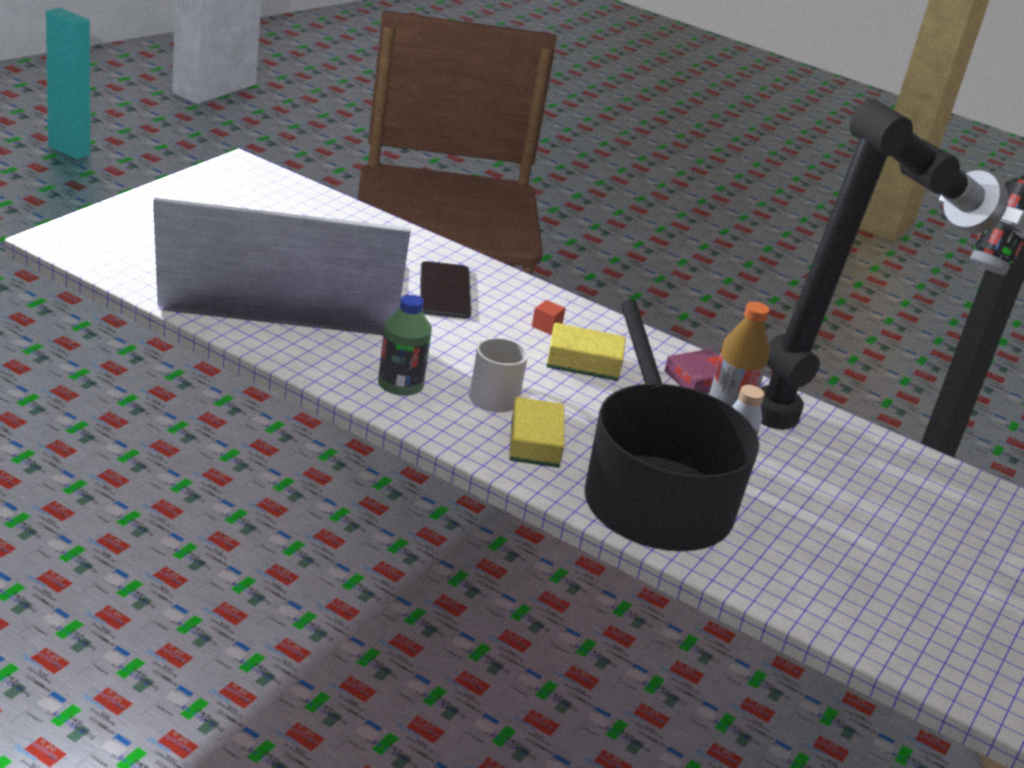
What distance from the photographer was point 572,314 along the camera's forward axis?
86.59 inches

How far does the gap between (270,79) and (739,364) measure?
11.994 ft

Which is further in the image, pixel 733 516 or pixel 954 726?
pixel 733 516

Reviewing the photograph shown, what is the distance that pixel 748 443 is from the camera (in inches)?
70.59

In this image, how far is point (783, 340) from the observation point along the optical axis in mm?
1974

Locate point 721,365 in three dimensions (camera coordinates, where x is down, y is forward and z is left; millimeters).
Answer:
(-25, 1923, -281)

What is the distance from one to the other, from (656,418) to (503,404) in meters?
0.210

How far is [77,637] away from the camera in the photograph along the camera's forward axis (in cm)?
270.3

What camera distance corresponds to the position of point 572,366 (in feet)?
6.718

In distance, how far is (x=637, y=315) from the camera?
1935 millimetres

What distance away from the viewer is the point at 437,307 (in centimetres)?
213.6

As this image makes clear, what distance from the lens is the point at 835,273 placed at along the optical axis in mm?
1901

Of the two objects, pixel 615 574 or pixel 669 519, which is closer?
pixel 669 519

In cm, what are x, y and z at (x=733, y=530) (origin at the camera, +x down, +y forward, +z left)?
(18.3, 179.4, -27.7)

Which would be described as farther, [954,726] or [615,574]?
[615,574]

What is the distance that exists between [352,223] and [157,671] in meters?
1.163

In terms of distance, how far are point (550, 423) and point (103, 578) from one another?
1348 millimetres
